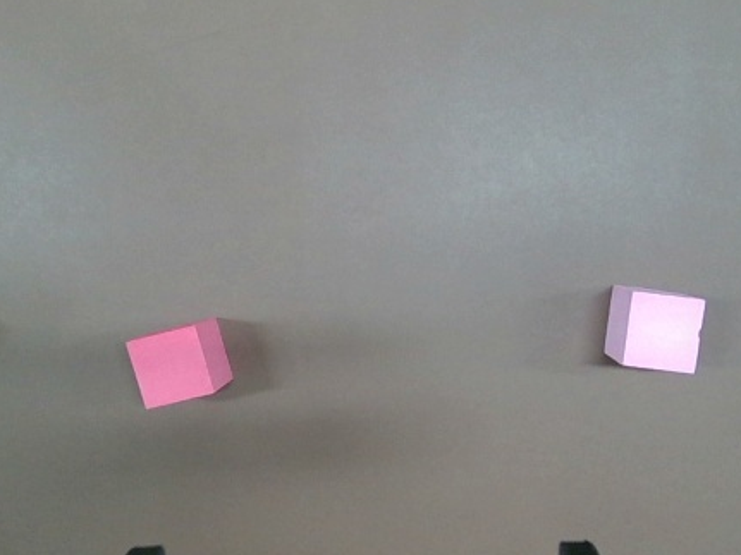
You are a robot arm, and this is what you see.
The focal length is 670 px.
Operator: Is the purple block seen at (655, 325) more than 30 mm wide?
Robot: Yes
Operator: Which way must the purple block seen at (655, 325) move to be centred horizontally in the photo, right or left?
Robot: Left
